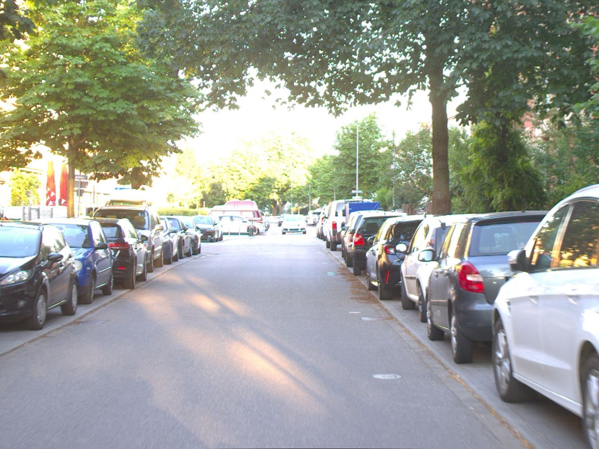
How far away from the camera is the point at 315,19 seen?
907 inches

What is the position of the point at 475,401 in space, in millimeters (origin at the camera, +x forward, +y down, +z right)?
(10692, 1464, 1464)

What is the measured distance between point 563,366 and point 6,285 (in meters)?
8.69

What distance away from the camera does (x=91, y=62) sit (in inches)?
1250

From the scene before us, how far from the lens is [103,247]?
22502mm

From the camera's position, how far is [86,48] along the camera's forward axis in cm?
3226

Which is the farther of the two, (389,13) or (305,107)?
(305,107)

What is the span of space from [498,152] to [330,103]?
185 inches

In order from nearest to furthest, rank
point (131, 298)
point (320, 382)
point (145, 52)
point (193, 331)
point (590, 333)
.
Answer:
point (590, 333) < point (320, 382) < point (193, 331) < point (131, 298) < point (145, 52)

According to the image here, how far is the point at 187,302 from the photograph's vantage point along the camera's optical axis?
74.1 feet

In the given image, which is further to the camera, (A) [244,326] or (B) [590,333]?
(A) [244,326]

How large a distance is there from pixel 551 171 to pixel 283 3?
14565mm

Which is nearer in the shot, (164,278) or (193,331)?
(193,331)

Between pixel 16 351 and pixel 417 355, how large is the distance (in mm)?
4660

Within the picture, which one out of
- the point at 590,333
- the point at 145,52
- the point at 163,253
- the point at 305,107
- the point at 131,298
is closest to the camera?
the point at 590,333

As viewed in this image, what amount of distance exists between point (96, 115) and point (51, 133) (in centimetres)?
213

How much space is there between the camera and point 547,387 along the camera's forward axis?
29.0 ft

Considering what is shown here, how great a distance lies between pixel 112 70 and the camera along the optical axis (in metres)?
33.3

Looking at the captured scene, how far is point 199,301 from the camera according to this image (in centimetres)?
2274

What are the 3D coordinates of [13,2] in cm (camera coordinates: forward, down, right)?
(1692, -291, -377)

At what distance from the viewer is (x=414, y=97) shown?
2488 cm

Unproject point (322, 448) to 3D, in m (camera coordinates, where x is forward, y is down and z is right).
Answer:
(8.35, 1.45, 0.15)

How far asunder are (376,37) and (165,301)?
22.4 feet
